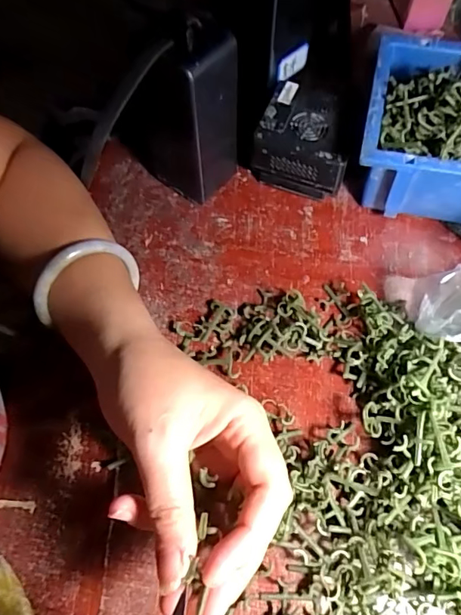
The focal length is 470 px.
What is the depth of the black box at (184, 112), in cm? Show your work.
Endpoints: (189, 19), (190, 201)
Actual span ~ 13.8 cm
Apparent span = sqrt((190 - 189)**2 + (201 - 19)**2) = 182 px
Distance = focal length * actual span / apparent span = 470 * 13.8 / 182 = 35.6 cm
